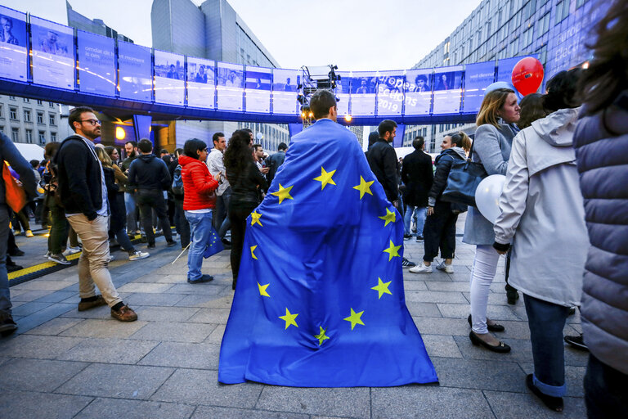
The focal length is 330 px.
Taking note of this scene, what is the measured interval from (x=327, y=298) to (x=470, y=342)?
1.34 metres

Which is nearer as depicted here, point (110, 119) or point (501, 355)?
point (501, 355)

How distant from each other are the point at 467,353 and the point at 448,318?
27.3 inches

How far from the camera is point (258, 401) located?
2070 mm

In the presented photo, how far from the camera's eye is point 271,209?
2.76 meters

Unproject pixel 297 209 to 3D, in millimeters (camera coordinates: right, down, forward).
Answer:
(-134, -3, 2615)

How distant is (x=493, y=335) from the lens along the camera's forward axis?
290cm

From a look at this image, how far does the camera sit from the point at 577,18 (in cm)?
90

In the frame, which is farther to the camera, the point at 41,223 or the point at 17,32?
the point at 17,32

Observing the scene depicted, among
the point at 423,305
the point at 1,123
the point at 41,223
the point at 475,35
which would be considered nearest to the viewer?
the point at 423,305

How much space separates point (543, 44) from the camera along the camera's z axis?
35.3 metres

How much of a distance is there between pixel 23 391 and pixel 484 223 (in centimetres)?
362

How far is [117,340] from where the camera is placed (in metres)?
2.95

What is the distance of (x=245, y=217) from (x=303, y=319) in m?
1.90

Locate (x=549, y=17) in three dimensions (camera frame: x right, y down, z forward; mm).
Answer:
(24619, -20011, 34156)

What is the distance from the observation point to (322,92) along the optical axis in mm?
2871

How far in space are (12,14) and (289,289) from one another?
22.5 m

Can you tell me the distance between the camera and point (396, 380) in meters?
2.19

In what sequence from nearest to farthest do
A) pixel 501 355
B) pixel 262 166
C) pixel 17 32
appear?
pixel 501 355, pixel 262 166, pixel 17 32

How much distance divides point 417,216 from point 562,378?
5.23 meters

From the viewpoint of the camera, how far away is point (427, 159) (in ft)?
21.0

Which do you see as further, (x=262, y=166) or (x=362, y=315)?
(x=262, y=166)

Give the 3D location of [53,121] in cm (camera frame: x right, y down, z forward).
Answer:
(-4138, -1397, 5200)
